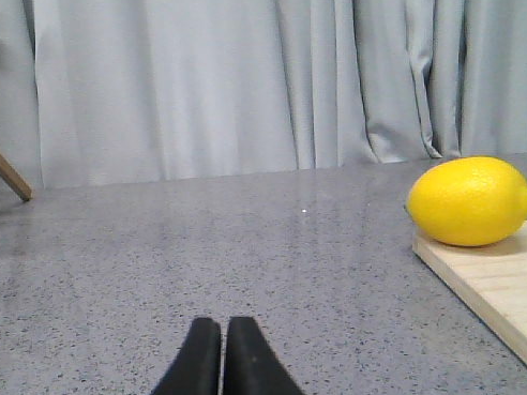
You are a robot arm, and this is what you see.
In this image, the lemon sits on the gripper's right.
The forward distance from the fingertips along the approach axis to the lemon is 9.8 inches.
